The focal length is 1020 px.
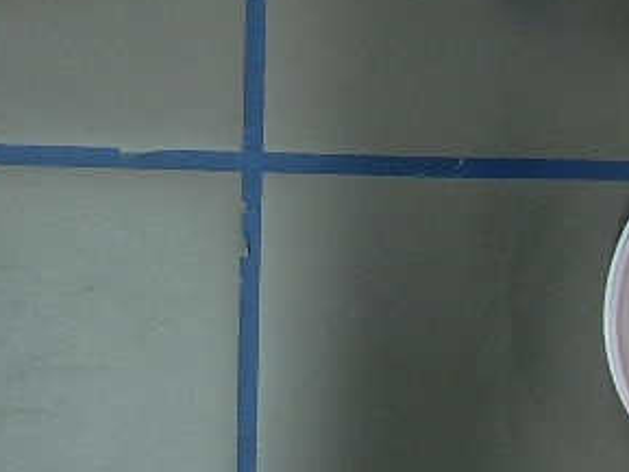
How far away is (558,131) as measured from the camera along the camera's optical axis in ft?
1.633

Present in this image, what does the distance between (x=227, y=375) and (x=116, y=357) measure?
56 mm

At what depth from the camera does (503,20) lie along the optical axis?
491 mm

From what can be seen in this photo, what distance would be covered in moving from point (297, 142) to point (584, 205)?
14.6 centimetres

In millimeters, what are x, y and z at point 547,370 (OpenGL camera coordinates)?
(119, -69, -514)

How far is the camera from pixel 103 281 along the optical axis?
51.0cm

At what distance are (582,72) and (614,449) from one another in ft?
0.634

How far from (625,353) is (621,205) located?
0.074 meters

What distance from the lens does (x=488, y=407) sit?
1.696 ft

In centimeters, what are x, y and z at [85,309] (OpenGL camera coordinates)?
(-11.4, -3.7, -51.2)

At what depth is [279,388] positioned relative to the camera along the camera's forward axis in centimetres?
51.7

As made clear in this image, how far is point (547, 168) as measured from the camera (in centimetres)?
50.1

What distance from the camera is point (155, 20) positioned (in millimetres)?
493

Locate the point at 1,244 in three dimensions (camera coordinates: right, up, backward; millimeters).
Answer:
(-154, -5, -508)

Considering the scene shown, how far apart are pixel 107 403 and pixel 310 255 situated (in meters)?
0.128

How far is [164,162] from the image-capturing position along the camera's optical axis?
502mm

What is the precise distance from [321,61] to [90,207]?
13.3 centimetres

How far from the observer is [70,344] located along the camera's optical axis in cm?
51.5
